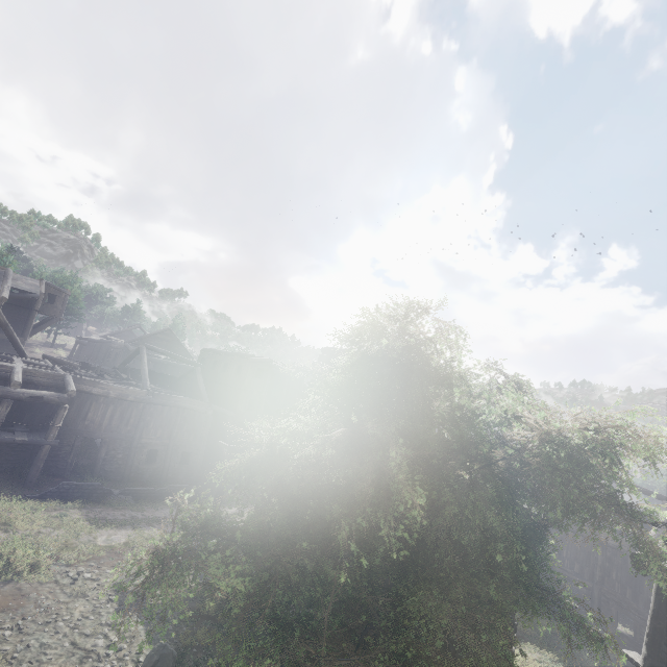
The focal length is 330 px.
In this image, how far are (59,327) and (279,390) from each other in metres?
36.7

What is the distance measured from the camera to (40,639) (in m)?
8.74

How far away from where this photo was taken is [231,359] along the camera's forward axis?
102 ft

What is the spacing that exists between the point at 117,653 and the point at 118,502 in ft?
34.7

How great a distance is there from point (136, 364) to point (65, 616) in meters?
33.0

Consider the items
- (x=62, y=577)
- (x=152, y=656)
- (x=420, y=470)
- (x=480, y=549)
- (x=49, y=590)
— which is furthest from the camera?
(x=62, y=577)

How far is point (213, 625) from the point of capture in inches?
438

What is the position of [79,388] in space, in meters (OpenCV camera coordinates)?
(-15.19, 3.28, 19.97)

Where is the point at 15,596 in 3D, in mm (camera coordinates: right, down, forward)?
(-9383, 7755, 9828)

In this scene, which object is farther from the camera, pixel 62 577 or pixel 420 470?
pixel 62 577

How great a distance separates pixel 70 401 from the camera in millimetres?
19719

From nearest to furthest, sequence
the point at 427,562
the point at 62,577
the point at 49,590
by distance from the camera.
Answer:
the point at 427,562 < the point at 49,590 < the point at 62,577

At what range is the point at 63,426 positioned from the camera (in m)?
19.5

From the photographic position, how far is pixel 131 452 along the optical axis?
72.0ft

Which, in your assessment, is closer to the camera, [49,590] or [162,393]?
[49,590]

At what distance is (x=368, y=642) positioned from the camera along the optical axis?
511cm

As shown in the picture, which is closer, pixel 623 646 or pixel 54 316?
pixel 623 646

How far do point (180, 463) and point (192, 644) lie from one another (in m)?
16.3

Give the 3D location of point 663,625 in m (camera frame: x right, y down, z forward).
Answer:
(8.78, 7.78, 8.88)

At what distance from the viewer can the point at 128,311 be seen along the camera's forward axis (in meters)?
62.4

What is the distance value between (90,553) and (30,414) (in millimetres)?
9997

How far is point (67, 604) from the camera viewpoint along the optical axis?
399 inches

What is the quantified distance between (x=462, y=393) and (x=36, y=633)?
1276 cm
